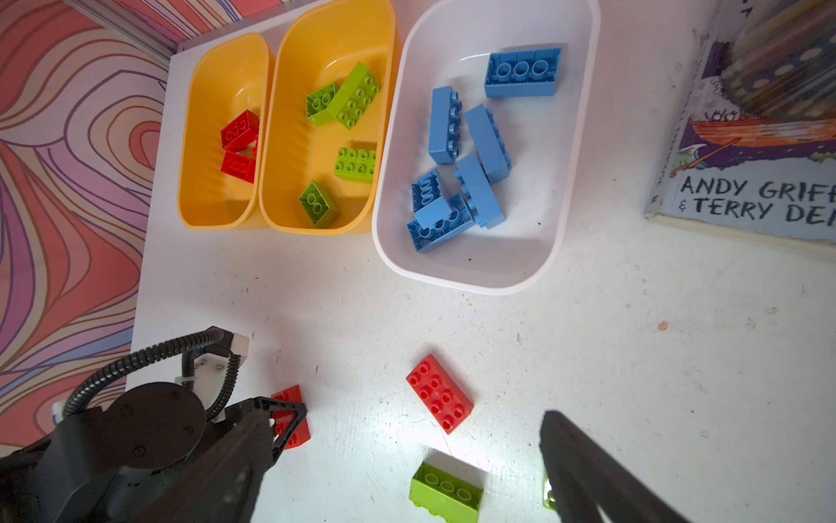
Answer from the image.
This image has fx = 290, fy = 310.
How far is the red lego at pixel (439, 393) from where the picture was taken (millimeters)? 287 mm
Nearer to camera: the book at pixel (747, 177), or the small lime green brick at pixel (318, 202)? the book
How much is the width of the red lego at pixel (439, 393) (millimeters)? 36 mm
